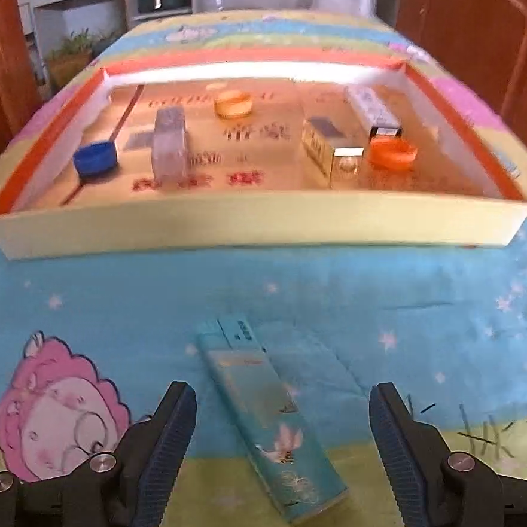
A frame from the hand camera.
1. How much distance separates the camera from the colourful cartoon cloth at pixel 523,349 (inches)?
6.0
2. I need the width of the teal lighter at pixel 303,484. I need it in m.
0.022
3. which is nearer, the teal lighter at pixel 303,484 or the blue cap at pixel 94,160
teal lighter
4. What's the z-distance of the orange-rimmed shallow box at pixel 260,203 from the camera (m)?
0.158
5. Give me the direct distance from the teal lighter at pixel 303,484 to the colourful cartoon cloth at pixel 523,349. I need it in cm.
12.3
